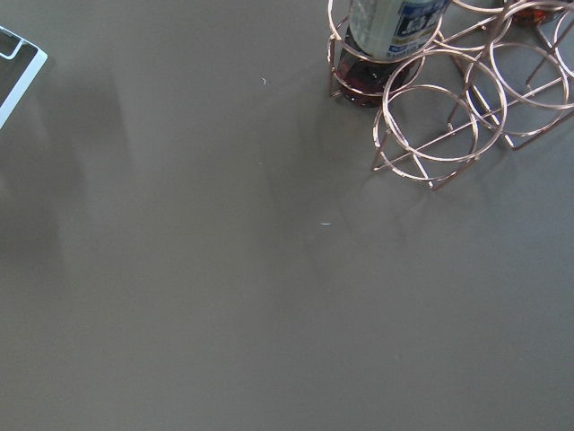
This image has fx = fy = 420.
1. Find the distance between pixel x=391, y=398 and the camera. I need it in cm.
38.0
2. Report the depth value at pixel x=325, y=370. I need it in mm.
387
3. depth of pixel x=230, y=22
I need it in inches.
17.5
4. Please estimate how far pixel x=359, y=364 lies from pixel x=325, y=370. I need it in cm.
3.2
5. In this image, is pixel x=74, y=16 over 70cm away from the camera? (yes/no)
no
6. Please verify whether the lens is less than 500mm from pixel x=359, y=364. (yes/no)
yes
